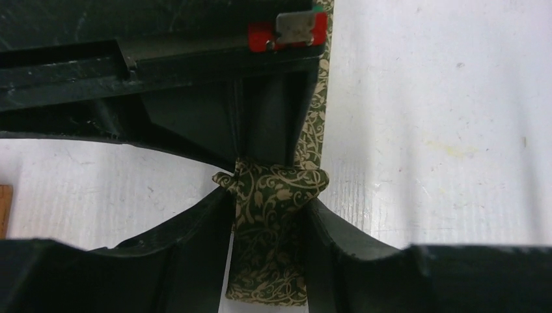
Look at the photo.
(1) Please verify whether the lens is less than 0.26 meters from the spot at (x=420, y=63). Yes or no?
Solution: Yes.
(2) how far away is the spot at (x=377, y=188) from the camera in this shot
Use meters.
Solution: Looks like 0.157 meters.
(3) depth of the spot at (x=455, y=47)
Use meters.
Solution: The camera is 0.169 meters from the spot at (x=455, y=47).
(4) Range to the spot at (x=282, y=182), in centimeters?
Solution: The camera is 11.6 centimeters from the spot at (x=282, y=182).
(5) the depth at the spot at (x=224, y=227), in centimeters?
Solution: I'd estimate 12.4 centimeters.
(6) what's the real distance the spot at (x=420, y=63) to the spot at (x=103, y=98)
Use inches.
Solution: Approximately 6.6 inches.
